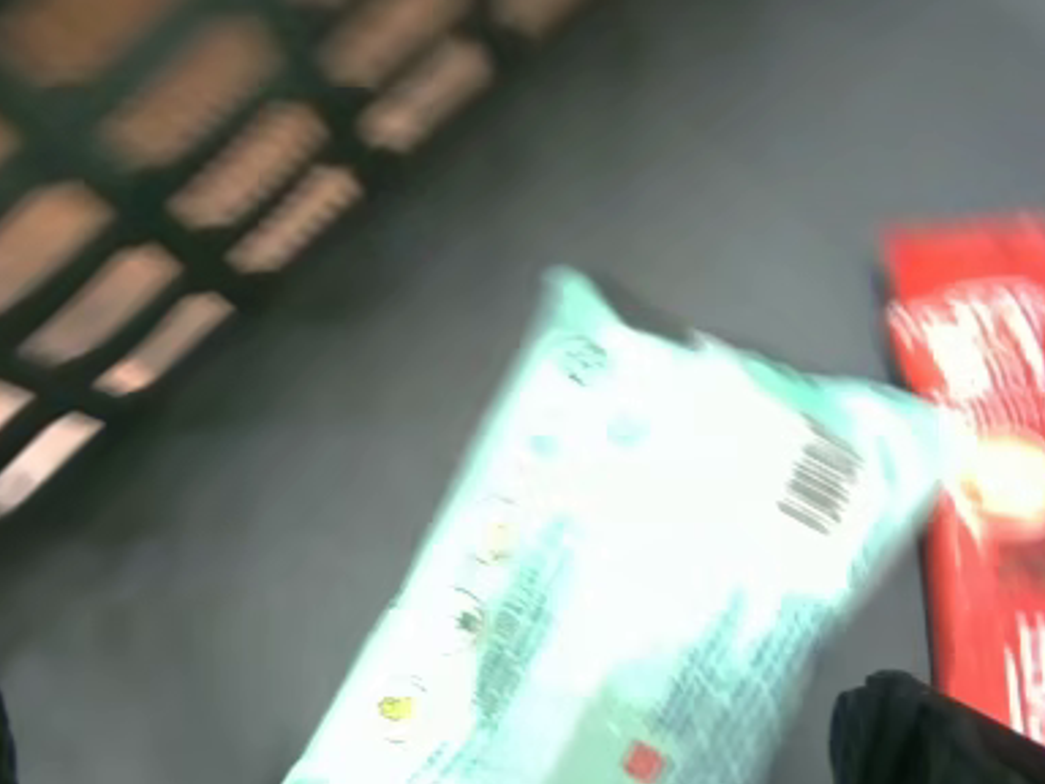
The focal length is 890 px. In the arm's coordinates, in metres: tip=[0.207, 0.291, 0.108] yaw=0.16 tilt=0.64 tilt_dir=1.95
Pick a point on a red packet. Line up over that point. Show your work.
Red packet: pixel (1016, 619)
Spot straight below the gripper: (501, 640)
Error right in the image ~ 0.096 m
Error up in the image ~ 0.007 m
Image right, in the arm's axes = (cos(yaw), sin(yaw)) = (cos(0.16), sin(0.16)) = (0.987, 0.159)
Image up, in the arm's axes = (-sin(yaw), cos(yaw)) = (-0.159, 0.987)
Move = error right * image right + error up * image up = 0.096 * (0.987, 0.159) + 0.007 * (-0.159, 0.987) = (0.094, 0.022) m
Target = tip + move = (0.207, 0.291) + (0.094, 0.022) = (0.301, 0.313) m
Length of the move = sqrt(0.094**2 + 0.022**2) = 0.097 m
Lined up to begin with (within 0.02 m)? 0.097 >= 0.02, so no
